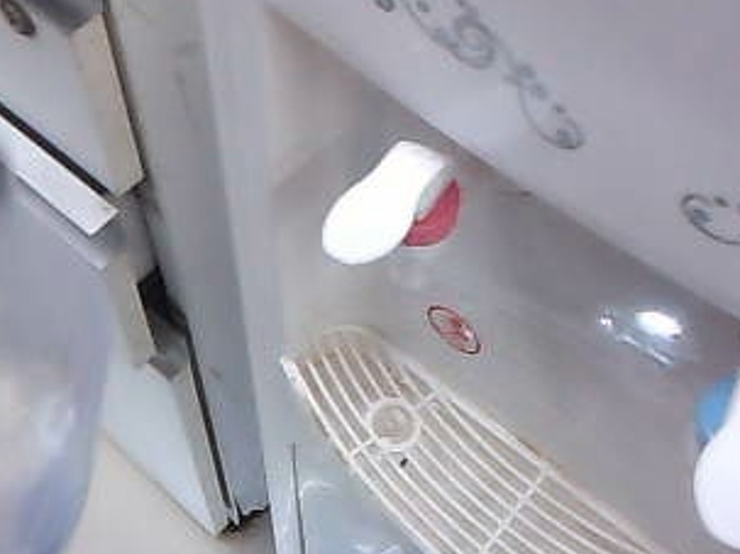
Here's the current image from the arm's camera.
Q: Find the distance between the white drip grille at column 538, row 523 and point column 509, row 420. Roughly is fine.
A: 41 mm
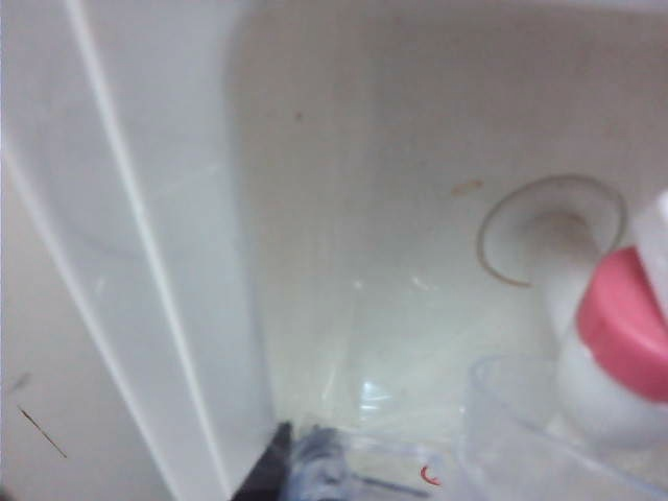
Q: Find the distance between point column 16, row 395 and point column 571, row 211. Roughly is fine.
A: 213 mm
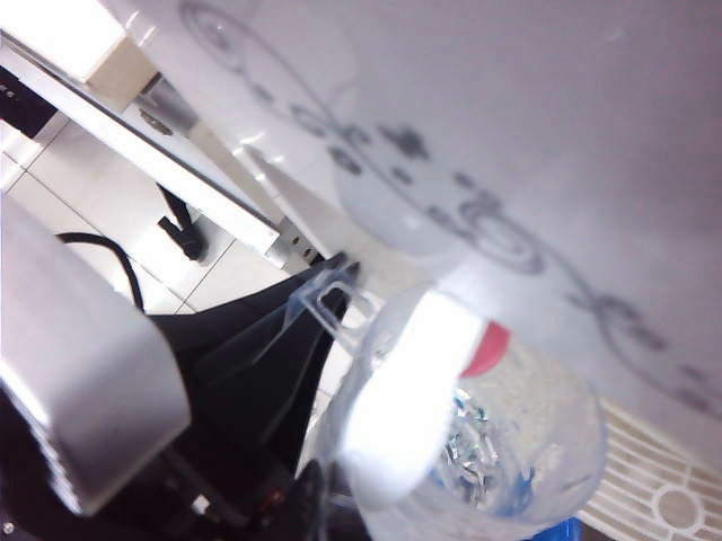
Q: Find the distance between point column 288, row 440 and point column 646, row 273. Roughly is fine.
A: 133 mm
